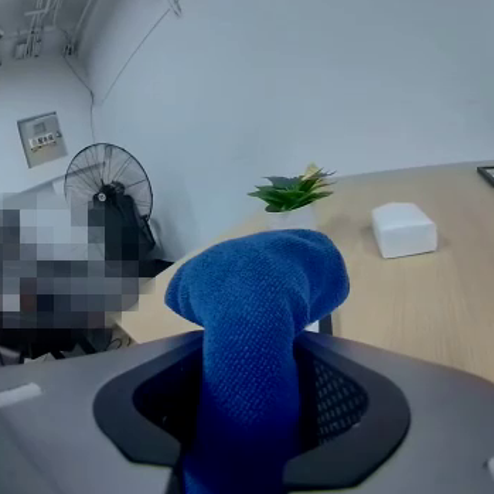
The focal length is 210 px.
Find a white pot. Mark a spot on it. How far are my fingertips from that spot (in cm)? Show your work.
Where the fingertips would meet: at (242, 329), depth ≈ 10.7 cm
White pot: at (302, 218), depth ≈ 39.5 cm
Forward = object depth - fingertip depth = 39.5 - 10.7 = 28.8 cm
Right of the fingertips ≈ 9.4 cm
Down from the fingertips ≈ -7.3 cm
Distance = √(forward² + right² + down²) = √(28.8² + 9.4² + (-7.3)²) = 31.2 cm
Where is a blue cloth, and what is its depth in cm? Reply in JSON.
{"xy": [255, 292], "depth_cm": 7.8}
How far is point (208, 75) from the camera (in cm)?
113.5
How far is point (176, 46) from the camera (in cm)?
115.1
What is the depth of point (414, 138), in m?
0.736
